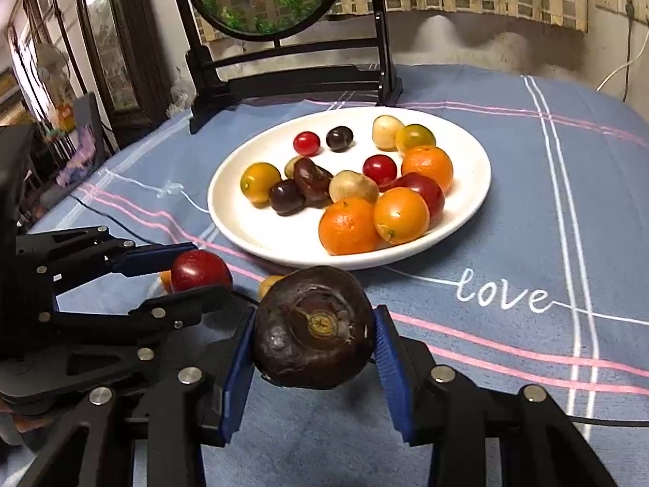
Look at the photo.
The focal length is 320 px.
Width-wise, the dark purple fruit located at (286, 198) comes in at 2.9 cm.
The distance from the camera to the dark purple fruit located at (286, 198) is 26.3 cm.
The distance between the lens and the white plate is 25.3 cm.
